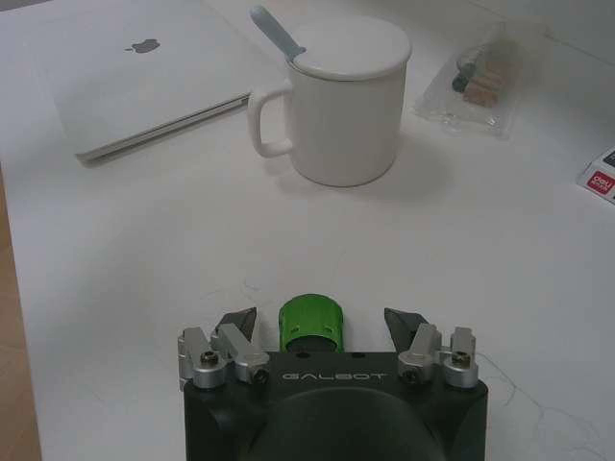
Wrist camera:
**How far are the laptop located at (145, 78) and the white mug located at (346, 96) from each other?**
25.6 cm.

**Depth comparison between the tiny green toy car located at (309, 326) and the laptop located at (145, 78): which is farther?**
The laptop.

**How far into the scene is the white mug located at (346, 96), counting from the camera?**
23.9 cm.

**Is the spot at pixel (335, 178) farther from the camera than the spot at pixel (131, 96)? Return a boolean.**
False

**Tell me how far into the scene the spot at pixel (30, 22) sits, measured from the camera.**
51.1 cm.

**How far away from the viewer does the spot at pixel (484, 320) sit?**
22.7 cm.

